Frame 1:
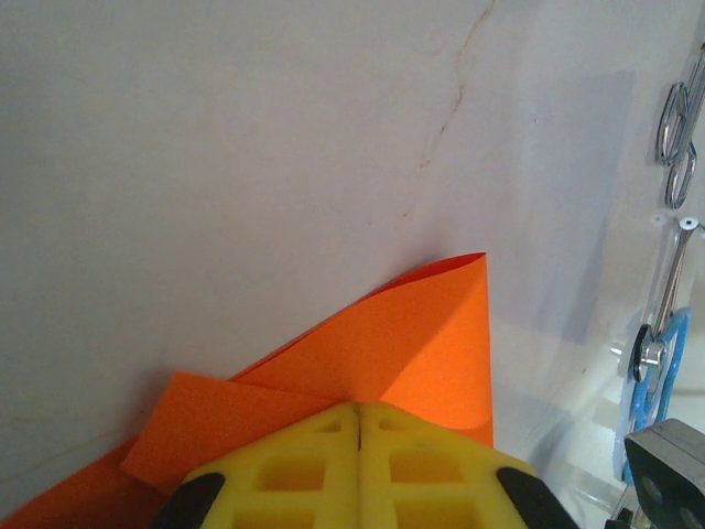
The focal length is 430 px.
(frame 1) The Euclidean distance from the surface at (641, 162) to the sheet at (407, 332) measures 210 millimeters.
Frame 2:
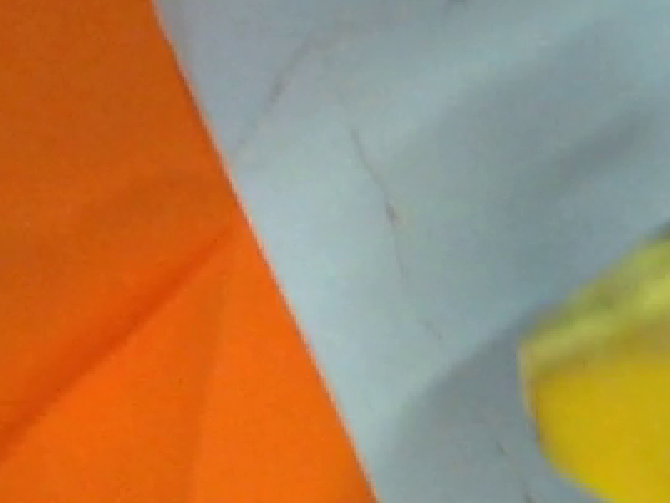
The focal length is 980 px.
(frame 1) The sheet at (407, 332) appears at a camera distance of 97 millimeters.
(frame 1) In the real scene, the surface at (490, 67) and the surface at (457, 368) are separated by 77 millimeters, point to point.
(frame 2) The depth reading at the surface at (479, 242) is 203 millimeters.
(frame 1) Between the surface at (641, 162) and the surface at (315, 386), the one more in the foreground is the surface at (315, 386).
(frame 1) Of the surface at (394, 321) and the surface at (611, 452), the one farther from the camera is the surface at (611, 452).
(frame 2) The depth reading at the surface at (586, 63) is 225 millimeters.
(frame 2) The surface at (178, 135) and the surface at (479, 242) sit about 74 millimeters from each other.
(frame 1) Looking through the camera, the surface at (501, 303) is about 139 millimeters away.
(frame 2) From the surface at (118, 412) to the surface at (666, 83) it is 162 millimeters.
